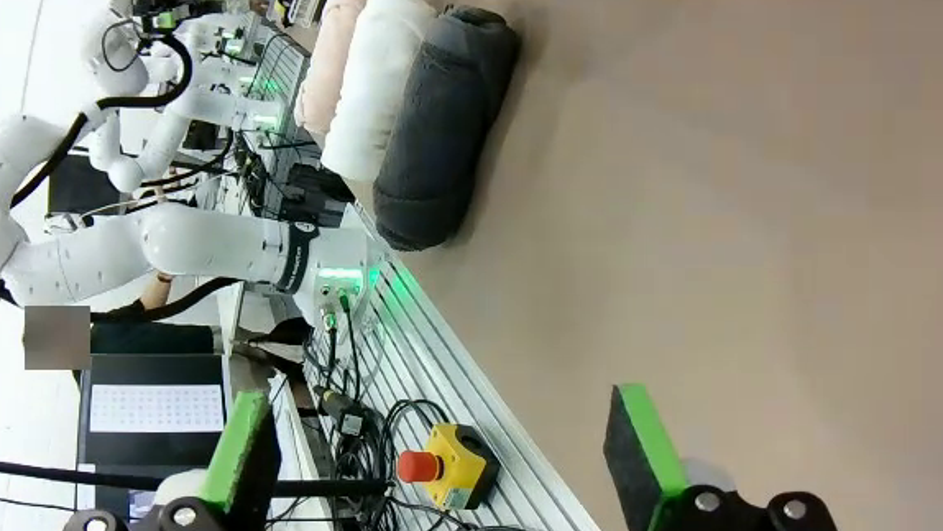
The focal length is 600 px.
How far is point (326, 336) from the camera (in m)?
1.120
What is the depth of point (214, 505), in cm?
10.0
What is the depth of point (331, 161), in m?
0.652
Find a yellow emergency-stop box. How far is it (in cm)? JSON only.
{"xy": [449, 454], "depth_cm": 64.8}
